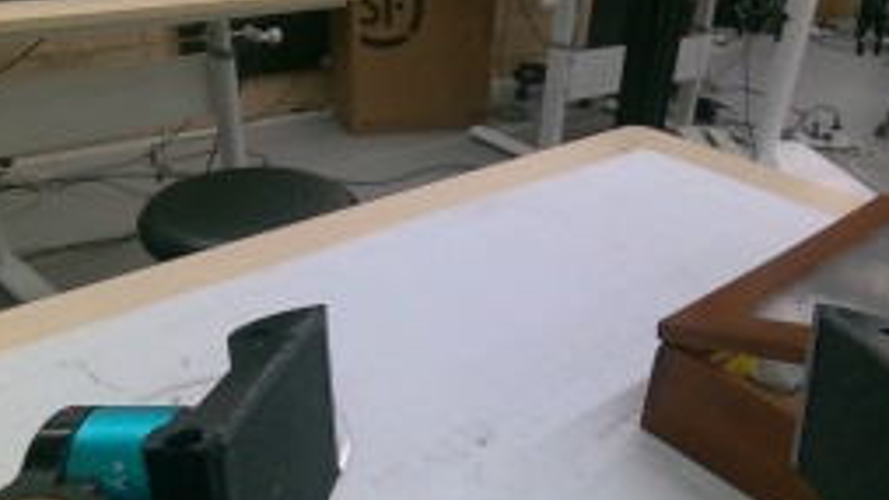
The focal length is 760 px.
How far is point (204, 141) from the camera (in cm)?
257.1
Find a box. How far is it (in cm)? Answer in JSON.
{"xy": [411, 40], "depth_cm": 251.8}
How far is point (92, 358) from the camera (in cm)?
39.2
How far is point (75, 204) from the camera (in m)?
2.051
